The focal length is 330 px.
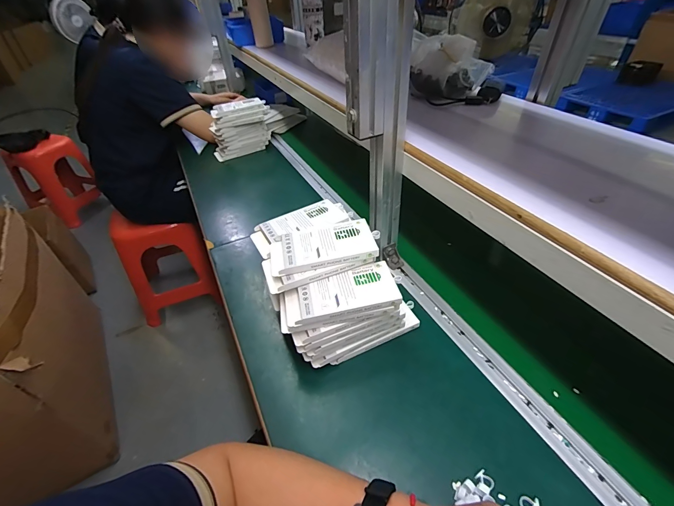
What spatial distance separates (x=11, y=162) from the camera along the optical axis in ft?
5.531

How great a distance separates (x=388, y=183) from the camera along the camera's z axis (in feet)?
1.756

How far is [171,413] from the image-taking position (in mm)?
1144

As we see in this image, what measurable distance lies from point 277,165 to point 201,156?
0.820ft

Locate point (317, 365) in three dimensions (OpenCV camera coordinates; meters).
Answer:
(-0.027, 0.161, 0.464)

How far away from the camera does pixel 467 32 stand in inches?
60.27

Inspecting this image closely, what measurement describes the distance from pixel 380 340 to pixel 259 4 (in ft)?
3.586

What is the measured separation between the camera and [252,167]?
105.4cm

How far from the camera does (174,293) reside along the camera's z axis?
1374mm

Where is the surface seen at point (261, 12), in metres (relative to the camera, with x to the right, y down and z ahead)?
(-0.240, -0.767, 1.037)

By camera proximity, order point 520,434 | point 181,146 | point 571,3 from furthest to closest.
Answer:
point 181,146 > point 571,3 > point 520,434

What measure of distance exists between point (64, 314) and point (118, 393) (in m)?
0.394

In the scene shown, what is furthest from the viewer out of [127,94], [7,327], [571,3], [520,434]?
[127,94]

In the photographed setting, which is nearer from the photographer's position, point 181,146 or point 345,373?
point 345,373

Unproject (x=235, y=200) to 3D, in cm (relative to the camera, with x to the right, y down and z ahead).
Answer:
(-33.4, -17.4, 107.0)

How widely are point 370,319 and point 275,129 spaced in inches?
34.29

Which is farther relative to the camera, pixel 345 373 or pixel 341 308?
pixel 345 373

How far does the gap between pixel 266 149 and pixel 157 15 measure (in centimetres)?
54.2

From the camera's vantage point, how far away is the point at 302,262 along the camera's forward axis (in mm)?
448

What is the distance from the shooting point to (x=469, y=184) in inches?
16.22

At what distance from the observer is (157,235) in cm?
123.1

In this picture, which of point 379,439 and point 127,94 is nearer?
point 379,439

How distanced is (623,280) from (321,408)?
0.361 m
